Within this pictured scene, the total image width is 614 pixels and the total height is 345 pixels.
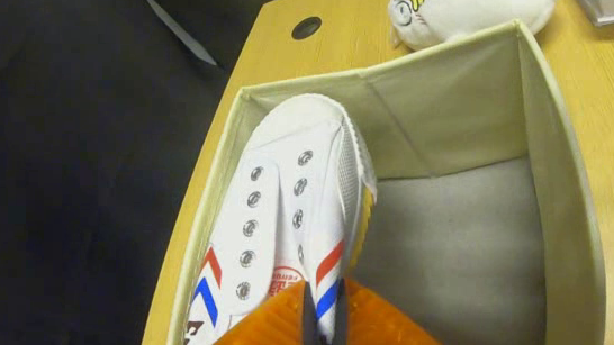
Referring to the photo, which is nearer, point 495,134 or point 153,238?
point 495,134

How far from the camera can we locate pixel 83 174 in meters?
0.728

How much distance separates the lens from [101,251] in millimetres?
758

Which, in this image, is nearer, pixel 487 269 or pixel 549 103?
pixel 549 103

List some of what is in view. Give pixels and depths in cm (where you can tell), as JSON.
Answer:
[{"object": "white shoe", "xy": [291, 202], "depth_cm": 15.9}, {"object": "storage box", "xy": [562, 169]}]

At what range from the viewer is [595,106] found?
10.38 inches

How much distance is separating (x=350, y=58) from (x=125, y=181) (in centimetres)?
63.4

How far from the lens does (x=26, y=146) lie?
0.604m

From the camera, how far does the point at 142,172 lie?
2.826 ft

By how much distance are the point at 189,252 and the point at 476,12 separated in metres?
0.341

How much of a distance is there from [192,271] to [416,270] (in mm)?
182

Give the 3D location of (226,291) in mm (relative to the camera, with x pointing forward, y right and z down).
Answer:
(149, -35, 59)

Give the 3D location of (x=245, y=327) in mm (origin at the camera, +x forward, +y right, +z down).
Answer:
(108, -20, 57)

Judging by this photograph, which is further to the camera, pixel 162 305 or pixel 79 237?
pixel 79 237

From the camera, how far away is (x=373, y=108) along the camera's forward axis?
23.2cm

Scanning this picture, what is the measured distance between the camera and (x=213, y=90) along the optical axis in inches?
41.26

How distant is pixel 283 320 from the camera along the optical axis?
113 millimetres

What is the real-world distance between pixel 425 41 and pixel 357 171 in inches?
11.42
